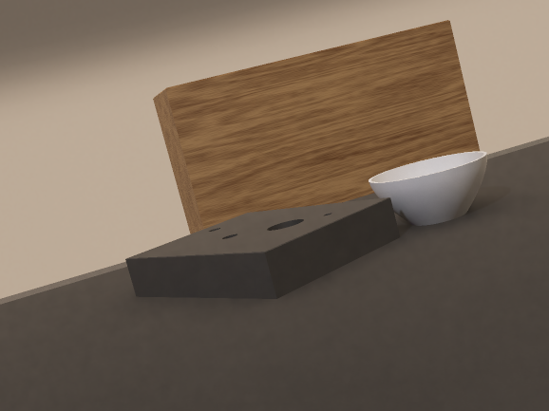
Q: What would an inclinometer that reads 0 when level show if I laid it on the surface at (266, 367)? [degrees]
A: 0 deg
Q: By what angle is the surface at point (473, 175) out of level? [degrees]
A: 66 deg
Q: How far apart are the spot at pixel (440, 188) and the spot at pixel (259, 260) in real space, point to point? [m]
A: 0.14 metres
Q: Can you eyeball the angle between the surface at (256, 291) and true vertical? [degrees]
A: 0 deg
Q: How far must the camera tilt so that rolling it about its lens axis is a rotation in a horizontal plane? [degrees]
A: 83 deg
